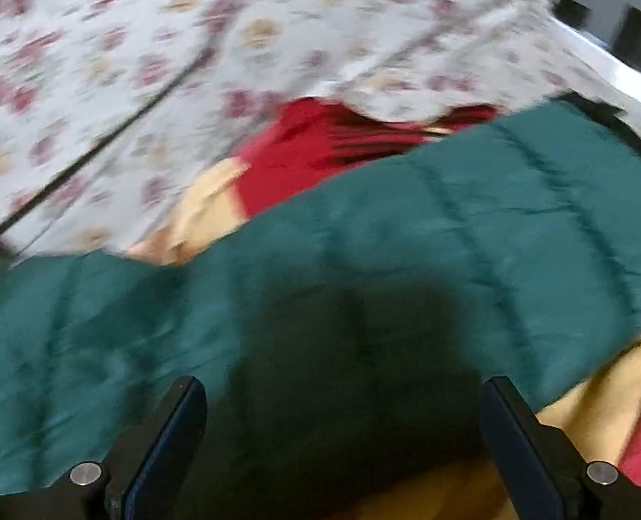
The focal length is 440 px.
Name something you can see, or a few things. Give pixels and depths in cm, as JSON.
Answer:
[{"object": "outstretched sleeve", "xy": [403, 248], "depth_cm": 18.0}]

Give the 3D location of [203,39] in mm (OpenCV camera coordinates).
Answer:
(-86, -160, 285)

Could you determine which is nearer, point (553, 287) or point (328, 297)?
point (553, 287)

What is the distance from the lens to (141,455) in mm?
76

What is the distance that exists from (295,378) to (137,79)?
24.5 cm

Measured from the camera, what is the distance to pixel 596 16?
1.480ft

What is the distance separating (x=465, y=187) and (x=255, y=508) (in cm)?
15.6

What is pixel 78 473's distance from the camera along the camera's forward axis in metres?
0.069

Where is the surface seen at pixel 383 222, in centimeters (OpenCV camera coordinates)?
(2.7, -1.6, 19.1)

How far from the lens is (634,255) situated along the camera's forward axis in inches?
5.71

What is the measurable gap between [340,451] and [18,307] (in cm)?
15.7

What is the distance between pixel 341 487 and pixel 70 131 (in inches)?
11.36

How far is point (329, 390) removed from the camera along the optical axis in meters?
0.151

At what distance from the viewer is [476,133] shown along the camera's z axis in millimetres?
206

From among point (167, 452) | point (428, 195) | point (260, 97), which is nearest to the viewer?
point (167, 452)

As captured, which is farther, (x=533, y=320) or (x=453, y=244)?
(x=453, y=244)

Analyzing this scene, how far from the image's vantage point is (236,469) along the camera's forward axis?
140 mm

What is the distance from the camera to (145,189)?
0.303 m
